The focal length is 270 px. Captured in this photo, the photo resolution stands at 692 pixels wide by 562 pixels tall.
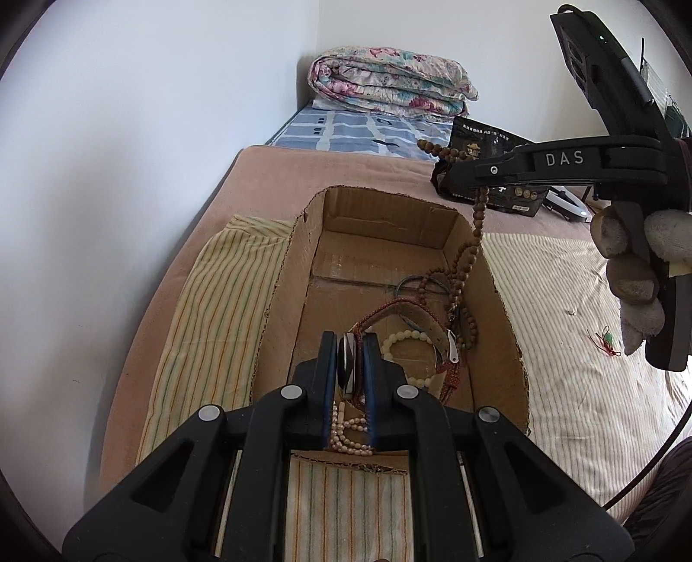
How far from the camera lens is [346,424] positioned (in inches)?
6.52

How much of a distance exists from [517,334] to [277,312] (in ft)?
0.81

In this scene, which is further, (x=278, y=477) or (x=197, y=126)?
(x=197, y=126)

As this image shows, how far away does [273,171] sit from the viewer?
0.44 m

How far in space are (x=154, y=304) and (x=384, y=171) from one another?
44.7cm

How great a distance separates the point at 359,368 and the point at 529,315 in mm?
261

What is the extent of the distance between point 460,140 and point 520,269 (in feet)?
0.76

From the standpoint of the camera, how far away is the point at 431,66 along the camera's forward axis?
2.660ft

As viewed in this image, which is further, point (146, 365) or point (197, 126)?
point (197, 126)

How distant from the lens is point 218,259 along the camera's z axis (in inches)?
10.95

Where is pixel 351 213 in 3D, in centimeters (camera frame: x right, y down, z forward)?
(0.5, -6.9, 30.4)

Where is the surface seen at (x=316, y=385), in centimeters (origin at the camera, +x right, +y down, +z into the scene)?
(-1.0, 3.8, 8.4)

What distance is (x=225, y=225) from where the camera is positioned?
0.33 meters

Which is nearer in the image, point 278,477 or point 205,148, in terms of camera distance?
point 278,477

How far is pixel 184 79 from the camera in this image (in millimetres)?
230

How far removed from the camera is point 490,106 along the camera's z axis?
128.9cm

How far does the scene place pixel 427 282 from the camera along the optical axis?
275mm

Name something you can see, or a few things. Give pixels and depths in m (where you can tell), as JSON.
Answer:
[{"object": "yellow striped cloth", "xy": [216, 303], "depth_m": 0.234}, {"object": "small red-and-green trinket", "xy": [603, 340]}, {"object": "long brown wooden bead strand", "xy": [471, 258]}, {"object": "white room wall", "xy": [152, 130], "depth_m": 0.205}, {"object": "red cord", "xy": [359, 366]}]
